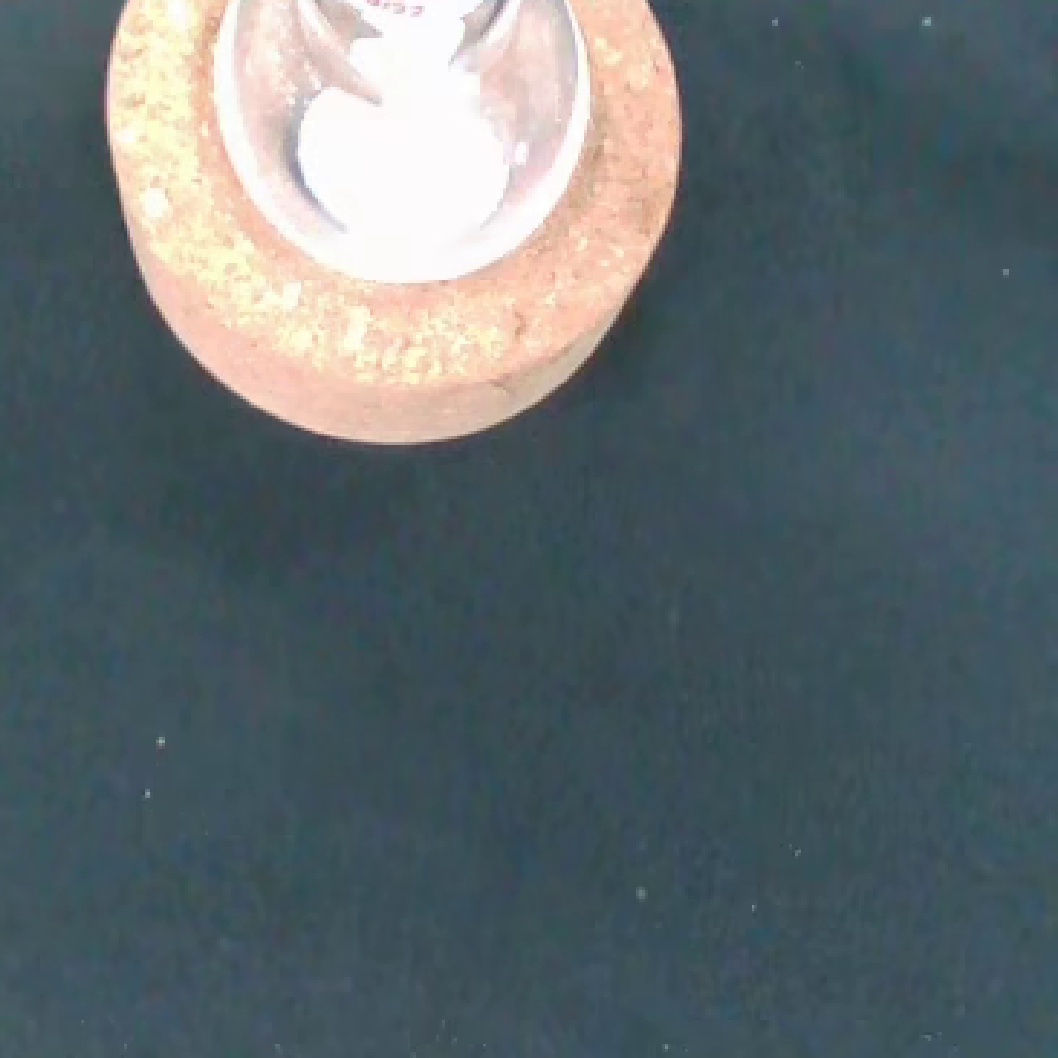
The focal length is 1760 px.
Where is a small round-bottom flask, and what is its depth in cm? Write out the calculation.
Pixel: (403, 91)
Edges: (215, 96), (588, 96)
Size in the image = 588 - 215 = 373 px
Physical size ≈ 4.9 cm
Depth = focal length · physical size / size in the image = 1760 · 4.9 / 373 = 23.1 cm
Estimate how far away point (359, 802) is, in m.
0.25
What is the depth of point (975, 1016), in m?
0.26
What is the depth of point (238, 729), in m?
0.25
